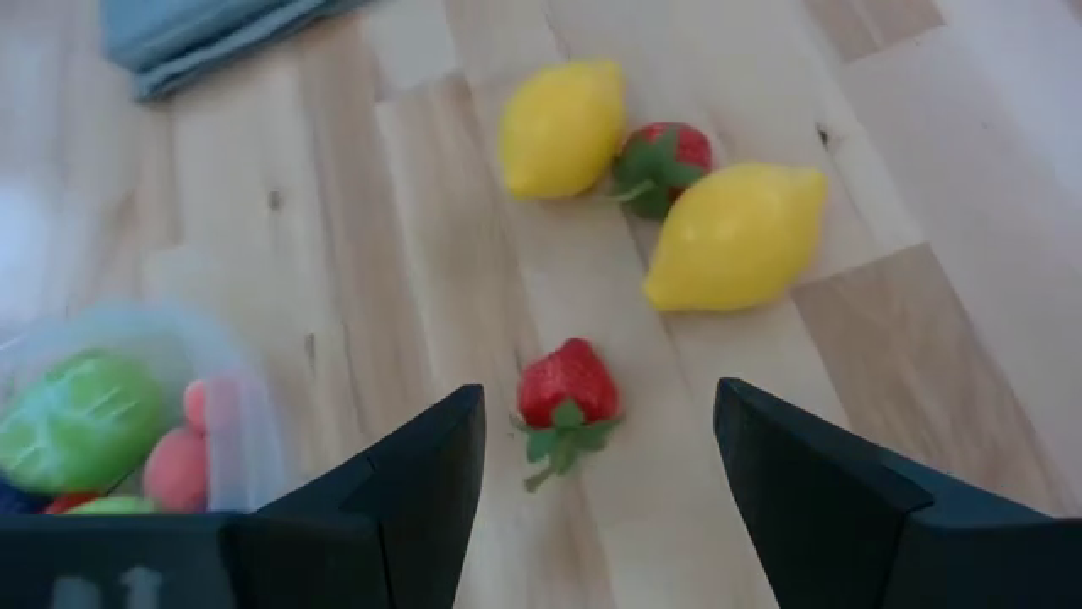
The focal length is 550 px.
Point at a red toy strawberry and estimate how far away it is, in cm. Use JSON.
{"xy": [666, 158], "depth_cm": 17.7}
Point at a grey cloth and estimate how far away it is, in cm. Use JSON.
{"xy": [174, 39], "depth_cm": 27.5}
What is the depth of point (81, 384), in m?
0.19
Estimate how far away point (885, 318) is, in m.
0.18
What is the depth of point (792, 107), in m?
0.20
